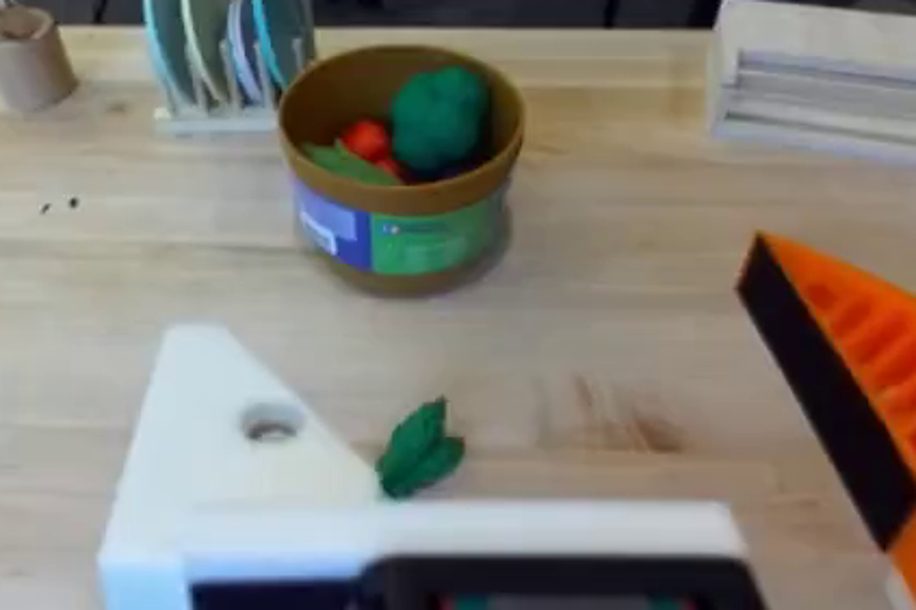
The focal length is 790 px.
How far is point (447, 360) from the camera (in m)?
0.440
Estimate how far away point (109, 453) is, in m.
0.407
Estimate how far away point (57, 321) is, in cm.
47.0
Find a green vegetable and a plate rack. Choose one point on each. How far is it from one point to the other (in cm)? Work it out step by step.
Green vegetable: pixel (419, 448), depth ≈ 37.5 cm
Plate rack: pixel (217, 120), depth ≈ 59.0 cm
Difference across the image ≈ 23.2 cm
Depth difference = 59.0 - 37.5 = 21.5 cm
Distance = sqrt(difference across the image^2 + depth difference^2) = sqrt(23.2^2 + 21.5^2) = 31.6 cm
